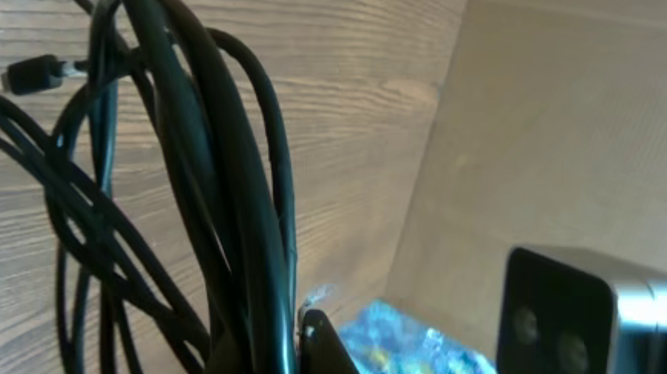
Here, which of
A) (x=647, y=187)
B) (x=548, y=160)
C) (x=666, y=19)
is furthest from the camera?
(x=548, y=160)

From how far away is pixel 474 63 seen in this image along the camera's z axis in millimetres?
857

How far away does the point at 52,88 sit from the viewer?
0.267m

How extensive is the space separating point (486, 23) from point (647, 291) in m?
0.800

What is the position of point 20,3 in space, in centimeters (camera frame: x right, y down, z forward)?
(-16.7, -9.8, 24.6)

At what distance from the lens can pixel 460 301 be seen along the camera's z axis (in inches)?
37.26

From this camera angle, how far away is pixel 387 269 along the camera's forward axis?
97.5 centimetres

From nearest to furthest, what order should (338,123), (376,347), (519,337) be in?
(519,337) → (338,123) → (376,347)

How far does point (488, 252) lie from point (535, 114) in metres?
0.251

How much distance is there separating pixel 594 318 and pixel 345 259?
0.663m

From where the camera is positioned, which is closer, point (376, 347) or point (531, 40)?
point (531, 40)

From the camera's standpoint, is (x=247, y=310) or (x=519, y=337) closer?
(x=247, y=310)

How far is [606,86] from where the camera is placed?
771 millimetres

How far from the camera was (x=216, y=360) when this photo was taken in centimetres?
7.1

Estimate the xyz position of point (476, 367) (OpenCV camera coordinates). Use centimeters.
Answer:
(26.0, 33.1, 96.5)

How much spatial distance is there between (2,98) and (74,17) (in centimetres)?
6.3

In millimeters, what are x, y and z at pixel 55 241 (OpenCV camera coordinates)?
(-186, 37, 320)

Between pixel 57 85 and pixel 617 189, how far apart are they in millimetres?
787

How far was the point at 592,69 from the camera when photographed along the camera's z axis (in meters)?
0.776

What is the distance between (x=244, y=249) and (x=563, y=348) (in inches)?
3.63

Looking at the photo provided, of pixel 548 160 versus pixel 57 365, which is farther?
pixel 548 160

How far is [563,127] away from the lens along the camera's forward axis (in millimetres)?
810

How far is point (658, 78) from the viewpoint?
73.9 cm
